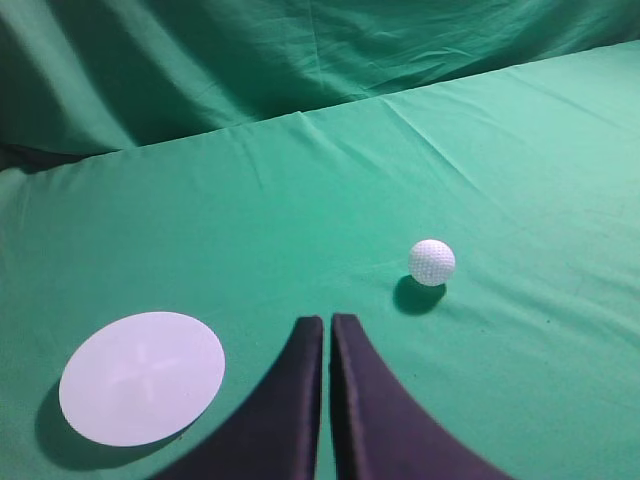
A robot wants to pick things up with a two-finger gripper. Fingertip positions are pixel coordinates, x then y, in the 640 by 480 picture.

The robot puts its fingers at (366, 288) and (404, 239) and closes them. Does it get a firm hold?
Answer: No

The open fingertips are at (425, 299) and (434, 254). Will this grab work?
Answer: Yes

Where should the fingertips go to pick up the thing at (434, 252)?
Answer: [[382, 269], [480, 282]]

